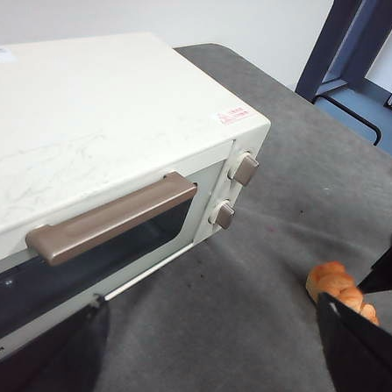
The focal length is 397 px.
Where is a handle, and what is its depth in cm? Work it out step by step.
Pixel: (112, 218)
Endpoints: (35, 251), (196, 185)
Span in pixels = √((196 − 35)² + (251 − 185)²) = 174 px
Physical span ≈ 13.7 cm
Distance from the camera = focal length × physical span ÷ span in pixels = 397 × 13.7 ÷ 174 = 31.3 cm
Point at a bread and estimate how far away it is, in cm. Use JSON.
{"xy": [339, 288], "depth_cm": 49.9}
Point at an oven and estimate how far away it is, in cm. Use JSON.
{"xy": [60, 158], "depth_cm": 29.7}
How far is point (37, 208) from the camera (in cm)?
25.8
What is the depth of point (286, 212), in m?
0.672
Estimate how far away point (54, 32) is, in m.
0.712
